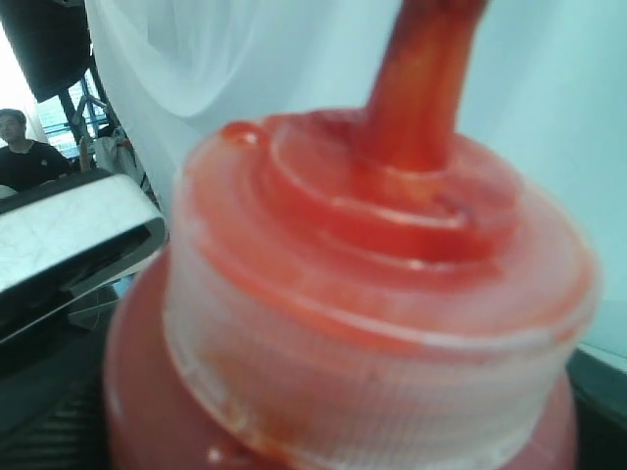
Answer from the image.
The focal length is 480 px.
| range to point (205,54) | 86.7 cm. |
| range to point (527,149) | 51.7 cm. |
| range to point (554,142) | 49.2 cm. |
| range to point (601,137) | 45.9 cm. |
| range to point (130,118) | 120.7 cm. |
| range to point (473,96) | 53.6 cm. |
